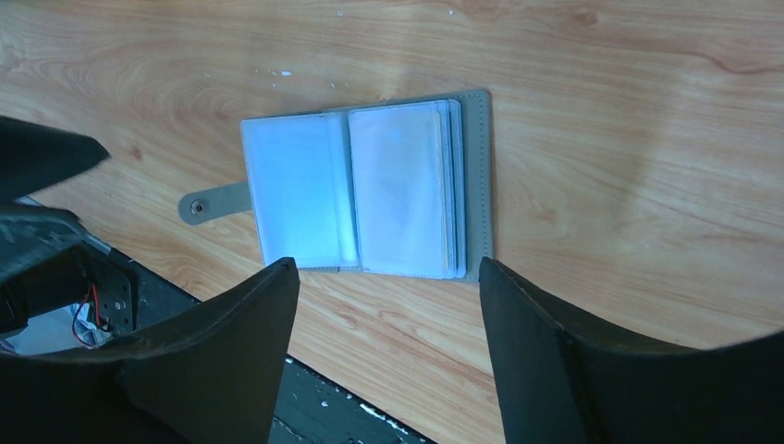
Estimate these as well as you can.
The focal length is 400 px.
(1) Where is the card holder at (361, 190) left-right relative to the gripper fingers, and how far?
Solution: left 1.0 cm
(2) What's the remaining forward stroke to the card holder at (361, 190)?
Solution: 7.9 cm
